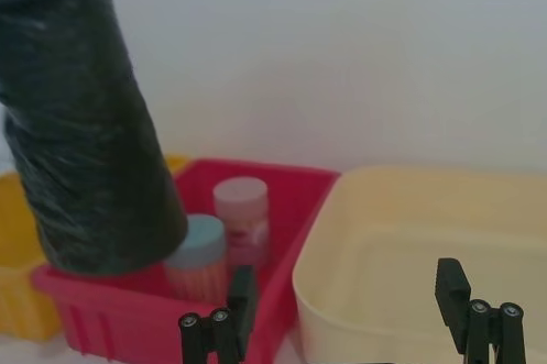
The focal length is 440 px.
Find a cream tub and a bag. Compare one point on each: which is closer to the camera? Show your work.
Cream tub: at (491, 244), depth ~ 46.1 cm
Bag: at (85, 123), depth ~ 15.3 cm
Depths: 15.3 < 46.1
Answer: bag
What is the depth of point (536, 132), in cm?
48.9
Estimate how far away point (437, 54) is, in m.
0.480
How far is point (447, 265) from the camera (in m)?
0.164
